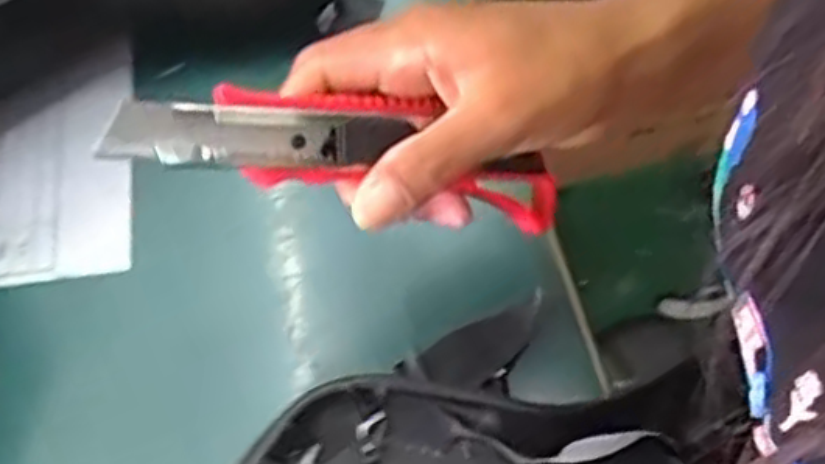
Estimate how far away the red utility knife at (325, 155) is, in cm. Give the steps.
Edge pixels: (115, 109), (554, 184)
Real span across the line of sight ≈ 15.4 cm
Span in pixels = √((554 − 115)² + (184 − 109)²) = 445 px
Focal length ≈ 970 px
Depth = focal length × real span ÷ span in pixels = 970 × 15.4 ÷ 445 = 33.6 cm
